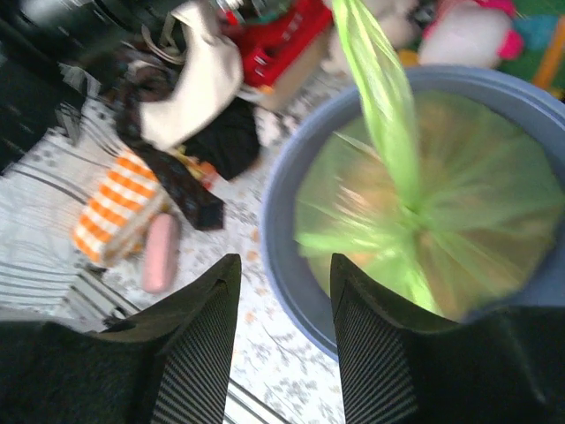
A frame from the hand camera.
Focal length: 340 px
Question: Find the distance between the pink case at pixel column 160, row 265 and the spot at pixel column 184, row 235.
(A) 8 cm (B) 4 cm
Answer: (A)

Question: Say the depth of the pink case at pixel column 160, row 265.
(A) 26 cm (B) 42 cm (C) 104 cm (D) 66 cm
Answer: (D)

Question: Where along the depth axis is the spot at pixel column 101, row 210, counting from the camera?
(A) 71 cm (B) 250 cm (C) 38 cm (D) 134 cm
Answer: (A)

